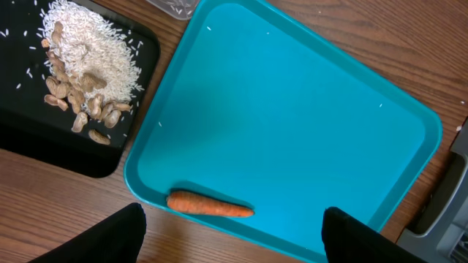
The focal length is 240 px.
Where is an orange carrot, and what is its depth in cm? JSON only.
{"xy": [186, 201], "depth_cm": 32.5}
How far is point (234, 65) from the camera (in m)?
0.310
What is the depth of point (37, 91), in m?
0.282
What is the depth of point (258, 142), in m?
0.341
